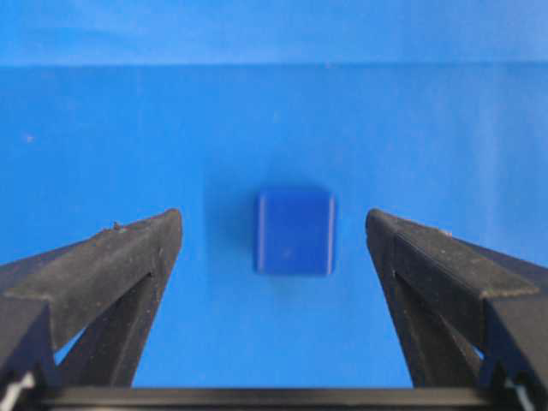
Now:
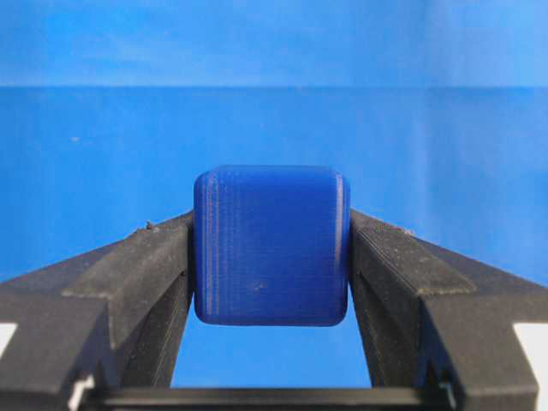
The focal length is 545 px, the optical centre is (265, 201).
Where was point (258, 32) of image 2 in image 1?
out of view
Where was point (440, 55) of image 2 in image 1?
[518, 19]
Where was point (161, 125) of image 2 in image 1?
[148, 118]
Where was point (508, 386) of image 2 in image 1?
on the gripper
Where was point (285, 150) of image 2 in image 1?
[310, 149]
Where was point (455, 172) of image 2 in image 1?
[532, 176]
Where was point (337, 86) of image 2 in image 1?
[380, 63]
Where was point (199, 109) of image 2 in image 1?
[198, 96]
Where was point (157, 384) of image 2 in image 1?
on the gripper
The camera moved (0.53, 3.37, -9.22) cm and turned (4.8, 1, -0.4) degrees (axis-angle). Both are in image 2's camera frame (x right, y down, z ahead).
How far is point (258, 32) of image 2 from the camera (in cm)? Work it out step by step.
In image 1: out of view, so can't triangulate
Depth ~ 39.4 cm
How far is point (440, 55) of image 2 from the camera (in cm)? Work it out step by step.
In image 1: (518, 19)
Lens distortion: small
With the camera's turn undone = (518, 19) rotated by (-4.8, -1, 0.4) degrees = (502, 71)
Parallax in x = 502 - 440 = 62 px
Pixels from centre = 502 - 265 = 237 px
Depth = (focal length * move right - pixels from centre * move ahead) / parallax = (545 * 0.53 - 237 * (-9.22)) / 62 = (288.85 - (-2185.14)) / 62 = 2473.99 / 62 = 39.9 cm
